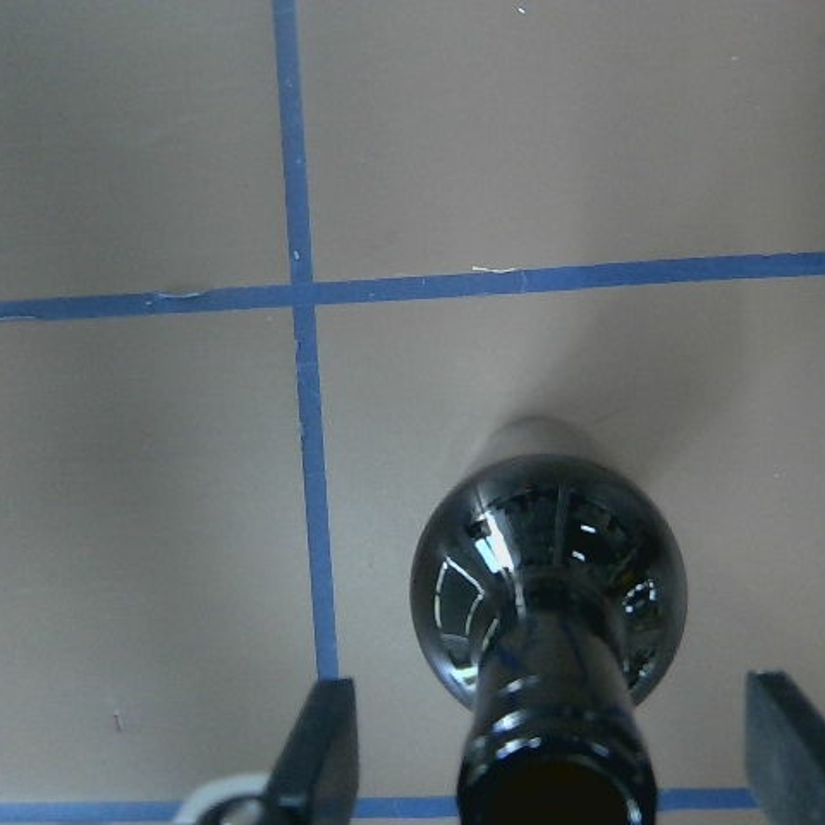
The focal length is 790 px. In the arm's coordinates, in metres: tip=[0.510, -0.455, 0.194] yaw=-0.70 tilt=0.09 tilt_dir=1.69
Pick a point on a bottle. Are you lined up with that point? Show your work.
Bottle: at (550, 595)
Spot straight below the gripper: (548, 705)
Offset right in the picture ≈ 0.001 m
Offset up in the picture ≈ 0.018 m
Picture right, in the arm's axes = (cos(yaw), sin(yaw)) = (cos(-0.70), sin(-0.70)) = (0.765, -0.644)
Picture up, in the arm's axes = (-sin(yaw), cos(yaw)) = (0.644, 0.765)
Move = offset right · picture right + offset up · picture up = 0.001 · (0.765, -0.644) + 0.018 · (0.644, 0.765) = (0.012, 0.013) m
Target = tip + move = (0.510, -0.455) + (0.012, 0.013) = (0.522, -0.442) m
Length of the move = √(0.012² + 0.013²) = 0.018 m
Lined up (within 0.02 m)? 0.018 < 0.02, so yes
